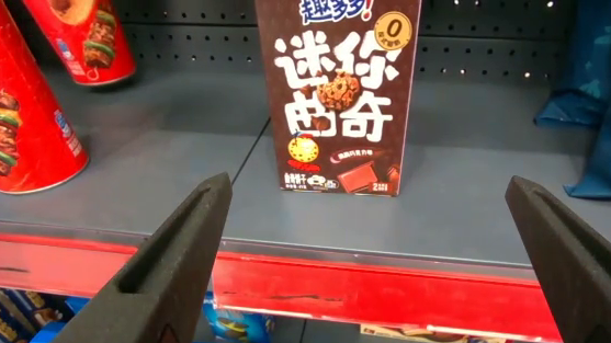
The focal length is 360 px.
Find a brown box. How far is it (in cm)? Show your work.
Position in the image: (338, 99)
Edge pixels: (270, 98), (409, 98)
Apparent size = 409 − 270 = 139 px
Real size ≈ 9.4 cm
Distance = focal length × real size ÷ apparent size = 360 × 9.4 ÷ 139 = 24.3 cm
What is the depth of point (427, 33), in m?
0.446
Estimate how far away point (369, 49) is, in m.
0.218
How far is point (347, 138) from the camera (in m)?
0.254
